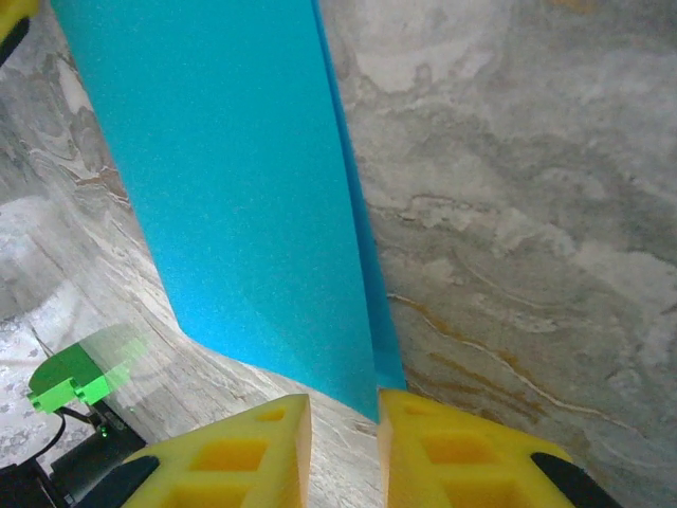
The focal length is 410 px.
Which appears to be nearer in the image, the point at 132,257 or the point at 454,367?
the point at 454,367

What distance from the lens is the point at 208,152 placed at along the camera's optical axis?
0.329 ft

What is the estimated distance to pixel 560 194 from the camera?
54mm

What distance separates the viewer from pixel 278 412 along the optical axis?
0.081 meters

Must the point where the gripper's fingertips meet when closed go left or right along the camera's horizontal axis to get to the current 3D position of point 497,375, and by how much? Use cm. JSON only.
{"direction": "right", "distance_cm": 2.8}

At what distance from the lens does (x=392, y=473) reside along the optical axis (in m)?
0.073

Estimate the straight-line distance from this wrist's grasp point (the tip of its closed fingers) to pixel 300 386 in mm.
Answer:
37

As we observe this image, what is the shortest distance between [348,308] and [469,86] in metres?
0.053

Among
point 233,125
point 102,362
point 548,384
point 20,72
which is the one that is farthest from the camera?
point 102,362

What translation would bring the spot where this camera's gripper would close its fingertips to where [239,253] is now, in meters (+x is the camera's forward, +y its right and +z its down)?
(0.019, -0.028, -0.036)

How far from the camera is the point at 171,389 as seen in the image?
0.233 metres

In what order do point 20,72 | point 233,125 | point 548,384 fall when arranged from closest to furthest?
point 548,384, point 233,125, point 20,72

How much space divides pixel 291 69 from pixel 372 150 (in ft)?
0.069

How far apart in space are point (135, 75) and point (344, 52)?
0.068 m

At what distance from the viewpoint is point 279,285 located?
0.348 feet

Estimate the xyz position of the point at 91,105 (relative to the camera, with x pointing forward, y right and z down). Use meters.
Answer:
(0.133, -0.081, -0.048)

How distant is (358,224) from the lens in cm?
8.0

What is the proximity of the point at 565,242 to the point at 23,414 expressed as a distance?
2.671 feet

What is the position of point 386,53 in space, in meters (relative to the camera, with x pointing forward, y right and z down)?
(0.061, 0.007, -0.030)

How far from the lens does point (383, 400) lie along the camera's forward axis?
85mm

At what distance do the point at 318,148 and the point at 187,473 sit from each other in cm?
5.8

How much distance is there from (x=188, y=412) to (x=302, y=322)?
0.162 m

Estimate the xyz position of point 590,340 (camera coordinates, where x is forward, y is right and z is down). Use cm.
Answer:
(6.0, 3.7, 1.3)

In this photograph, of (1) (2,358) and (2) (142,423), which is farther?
(1) (2,358)

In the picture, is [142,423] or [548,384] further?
[142,423]

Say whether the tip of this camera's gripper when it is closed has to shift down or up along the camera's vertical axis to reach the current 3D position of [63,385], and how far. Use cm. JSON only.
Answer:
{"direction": "down", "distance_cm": 7.9}

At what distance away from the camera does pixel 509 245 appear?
0.204ft
